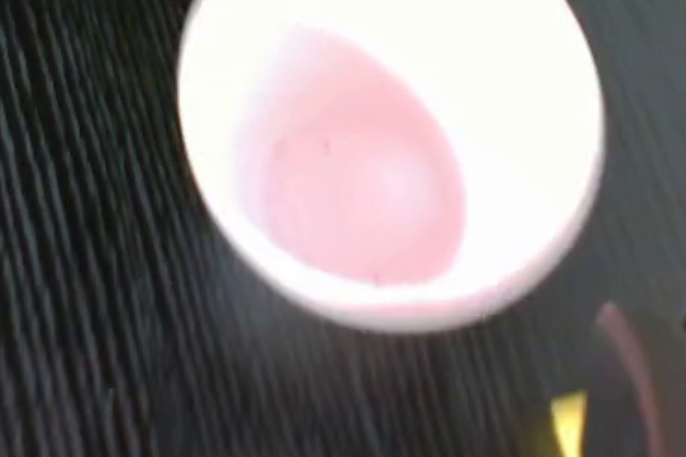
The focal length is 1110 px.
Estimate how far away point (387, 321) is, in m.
0.29
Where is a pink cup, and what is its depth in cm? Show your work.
Pixel: (389, 89)
Opposite edges: (180, 109), (601, 109)
Span in the image = 601 - 180 = 421 px
Actual span ≈ 11.8 cm
Distance = focal length * actual span / span in the image = 1110 * 11.8 / 421 = 31.1 cm
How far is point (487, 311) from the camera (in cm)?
29.6
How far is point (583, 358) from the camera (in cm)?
29.2
